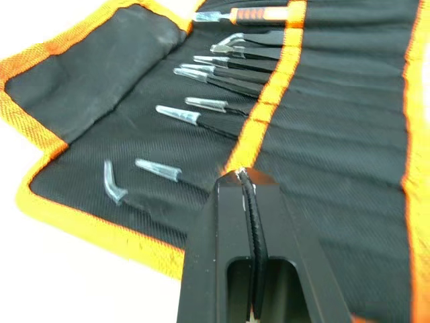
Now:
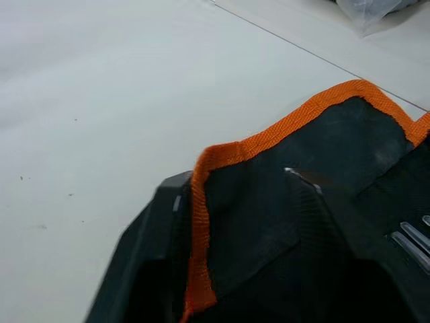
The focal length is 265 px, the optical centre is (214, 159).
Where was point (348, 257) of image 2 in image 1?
on the gripper
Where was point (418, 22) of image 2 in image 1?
out of view
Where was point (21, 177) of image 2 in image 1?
out of view
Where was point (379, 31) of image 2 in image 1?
out of view
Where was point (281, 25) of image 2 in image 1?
out of view
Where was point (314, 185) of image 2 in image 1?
on the gripper
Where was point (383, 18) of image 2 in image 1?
out of view
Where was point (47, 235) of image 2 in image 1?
out of view
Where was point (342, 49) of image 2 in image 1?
out of view
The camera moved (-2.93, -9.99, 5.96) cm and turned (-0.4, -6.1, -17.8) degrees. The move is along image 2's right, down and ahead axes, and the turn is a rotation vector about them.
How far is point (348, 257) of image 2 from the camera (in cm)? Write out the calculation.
Same point in image 1: it moves with the camera, so can't triangulate
Depth ~ 5.4 cm
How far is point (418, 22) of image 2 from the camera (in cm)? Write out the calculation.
Same point in image 1: out of view, so can't triangulate
Depth ~ 26.4 cm
